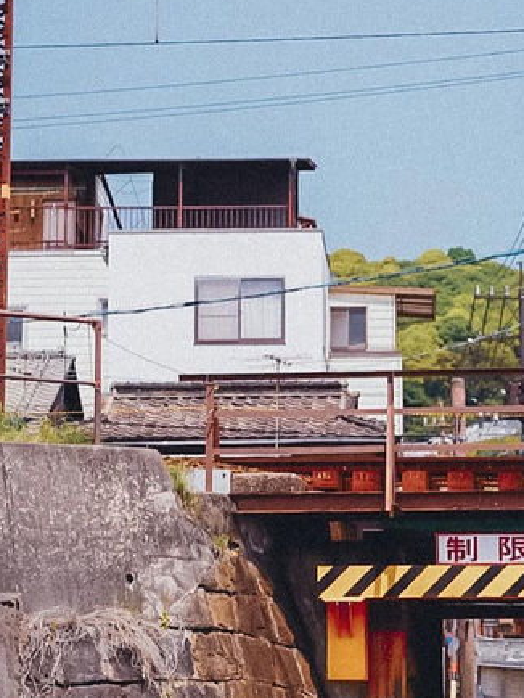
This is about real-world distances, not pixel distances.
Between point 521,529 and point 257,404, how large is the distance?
57.9 feet

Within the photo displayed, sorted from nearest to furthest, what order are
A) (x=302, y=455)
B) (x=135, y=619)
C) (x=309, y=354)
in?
(x=135, y=619) → (x=302, y=455) → (x=309, y=354)

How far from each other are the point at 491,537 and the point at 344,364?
3144cm

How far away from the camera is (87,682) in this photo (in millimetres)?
16016

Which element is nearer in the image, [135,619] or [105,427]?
[135,619]

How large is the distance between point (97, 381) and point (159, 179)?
3461 cm

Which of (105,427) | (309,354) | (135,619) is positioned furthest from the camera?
(309,354)

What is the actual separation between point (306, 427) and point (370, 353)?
15444 millimetres

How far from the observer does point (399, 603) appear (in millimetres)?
19633

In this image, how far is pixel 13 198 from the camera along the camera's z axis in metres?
50.7

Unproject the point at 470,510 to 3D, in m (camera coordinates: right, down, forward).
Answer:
(2.23, 1.73, 18.31)

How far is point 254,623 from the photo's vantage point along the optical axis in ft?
59.3

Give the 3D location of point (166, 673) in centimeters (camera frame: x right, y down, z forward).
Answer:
(-91, 309, 1640)

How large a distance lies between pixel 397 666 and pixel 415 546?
160 cm

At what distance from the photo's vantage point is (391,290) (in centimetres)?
5086

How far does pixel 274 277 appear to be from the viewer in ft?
157

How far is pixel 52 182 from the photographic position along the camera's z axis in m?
51.2

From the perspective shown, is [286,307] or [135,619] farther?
[286,307]

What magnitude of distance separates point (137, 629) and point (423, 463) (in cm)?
404

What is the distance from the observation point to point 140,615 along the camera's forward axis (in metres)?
16.7

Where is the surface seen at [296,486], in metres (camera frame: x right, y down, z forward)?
(0.38, 1.50, 18.74)

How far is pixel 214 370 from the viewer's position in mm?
47470

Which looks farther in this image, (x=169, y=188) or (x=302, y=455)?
(x=169, y=188)
